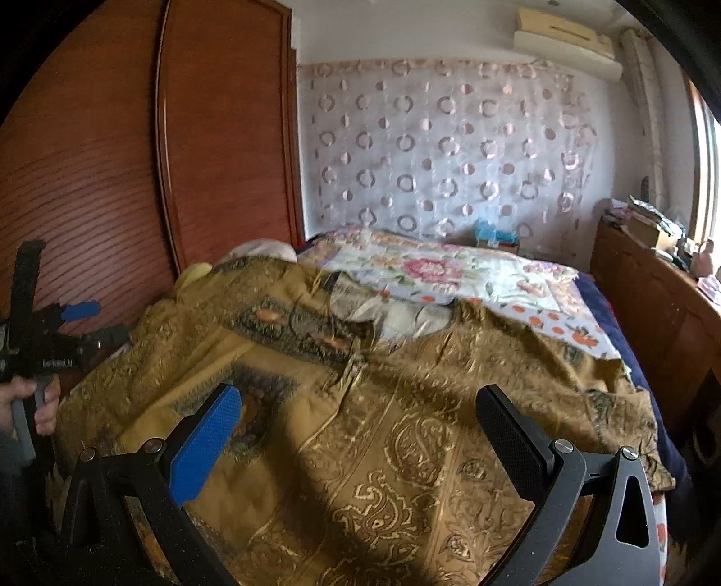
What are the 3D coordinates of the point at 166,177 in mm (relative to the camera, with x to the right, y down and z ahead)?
(-543, -382, 614)

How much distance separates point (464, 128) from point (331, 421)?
6.875 feet

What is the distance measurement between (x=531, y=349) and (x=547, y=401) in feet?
0.23

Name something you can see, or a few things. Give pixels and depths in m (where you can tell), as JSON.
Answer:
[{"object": "bed", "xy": [600, 307], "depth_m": 0.831}, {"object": "floral quilt", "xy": [451, 275], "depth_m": 1.053}, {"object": "sheer curtain", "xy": [451, 149], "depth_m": 1.700}, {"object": "wooden cabinet", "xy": [654, 307]}]

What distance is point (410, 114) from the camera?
1.66 meters

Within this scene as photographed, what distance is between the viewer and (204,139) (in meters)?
0.72

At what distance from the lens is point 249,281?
0.35 metres

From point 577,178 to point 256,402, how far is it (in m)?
2.28

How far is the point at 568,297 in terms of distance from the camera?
886mm

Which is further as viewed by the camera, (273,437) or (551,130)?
(551,130)

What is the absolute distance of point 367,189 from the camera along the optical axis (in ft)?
6.66

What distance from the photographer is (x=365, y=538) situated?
9.7 cm

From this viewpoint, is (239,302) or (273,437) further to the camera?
(239,302)

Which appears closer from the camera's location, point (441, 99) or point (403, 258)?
point (403, 258)

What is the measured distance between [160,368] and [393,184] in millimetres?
2051

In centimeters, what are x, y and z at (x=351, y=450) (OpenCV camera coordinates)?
(-0.3, 7.7, 14.6)

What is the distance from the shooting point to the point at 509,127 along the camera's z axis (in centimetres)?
146.5

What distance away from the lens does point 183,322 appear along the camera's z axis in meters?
0.28
